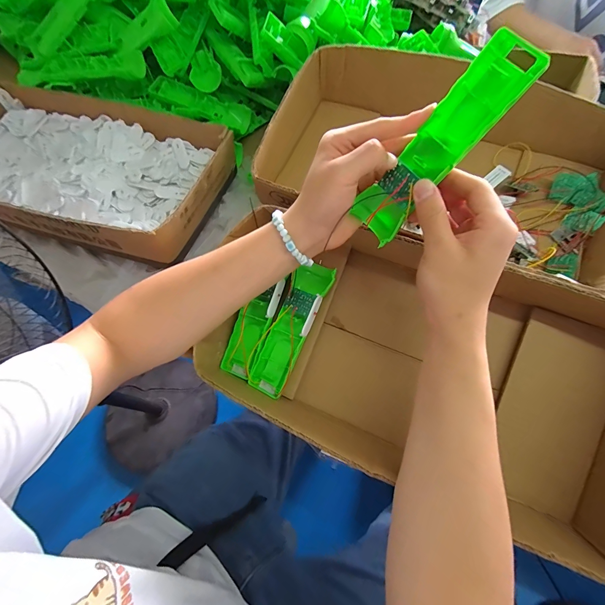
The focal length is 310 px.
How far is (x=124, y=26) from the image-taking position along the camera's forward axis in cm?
48.7

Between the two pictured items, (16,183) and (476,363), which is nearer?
(476,363)

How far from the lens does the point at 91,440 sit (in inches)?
41.17

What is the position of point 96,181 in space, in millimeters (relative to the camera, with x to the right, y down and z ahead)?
(-292, -172, 444)

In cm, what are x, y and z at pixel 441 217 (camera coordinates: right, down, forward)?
(10.6, -6.5, 23.9)

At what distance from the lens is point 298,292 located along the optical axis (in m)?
0.357

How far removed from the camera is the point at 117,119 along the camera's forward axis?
1.611ft

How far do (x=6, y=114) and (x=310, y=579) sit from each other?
90.6 cm

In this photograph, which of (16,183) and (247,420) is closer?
(16,183)

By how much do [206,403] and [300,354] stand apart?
2.741ft

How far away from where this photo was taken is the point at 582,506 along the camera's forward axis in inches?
11.96

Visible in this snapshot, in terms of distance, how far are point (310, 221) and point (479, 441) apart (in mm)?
212

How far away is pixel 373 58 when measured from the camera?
421 mm

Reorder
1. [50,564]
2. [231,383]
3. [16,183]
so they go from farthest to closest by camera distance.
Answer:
[16,183] → [231,383] → [50,564]

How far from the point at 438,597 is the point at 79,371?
1.013ft

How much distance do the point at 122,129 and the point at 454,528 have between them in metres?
0.630

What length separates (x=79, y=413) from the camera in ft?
0.826

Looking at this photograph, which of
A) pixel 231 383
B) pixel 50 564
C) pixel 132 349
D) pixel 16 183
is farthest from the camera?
pixel 16 183

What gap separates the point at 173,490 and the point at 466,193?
54.3cm

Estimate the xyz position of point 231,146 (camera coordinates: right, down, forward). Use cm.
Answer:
(-10.2, -22.4, 44.9)

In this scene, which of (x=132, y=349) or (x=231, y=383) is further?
(x=231, y=383)

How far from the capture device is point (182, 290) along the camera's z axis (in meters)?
0.288

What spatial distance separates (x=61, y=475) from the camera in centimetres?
100.0
